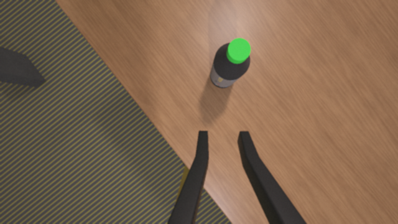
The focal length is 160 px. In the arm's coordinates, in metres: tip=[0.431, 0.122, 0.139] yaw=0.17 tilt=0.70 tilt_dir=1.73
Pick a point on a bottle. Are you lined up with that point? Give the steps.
Bottle: pixel (230, 63)
Going straight down, the gripper lands at: (207, 120)
Offset right in the picture: about 0.025 m
Offset up in the picture: about 0.091 m
Picture right, in the arm's axes = (cos(yaw), sin(yaw)) = (cos(0.17), sin(0.17)) = (0.986, 0.169)
Picture up, in the arm's axes = (-sin(yaw), cos(yaw)) = (-0.169, 0.986)
Move = offset right * picture right + offset up * picture up = 0.025 * (0.986, 0.169) + 0.091 * (-0.169, 0.986) = (0.009, 0.094) m
Target = tip + move = (0.431, 0.122) + (0.009, 0.094) = (0.440, 0.216) m
Distance to move = sqrt(0.009^2 + 0.094^2) = 0.094 m
Lined up (within 0.02 m)? 0.094 >= 0.02, so no
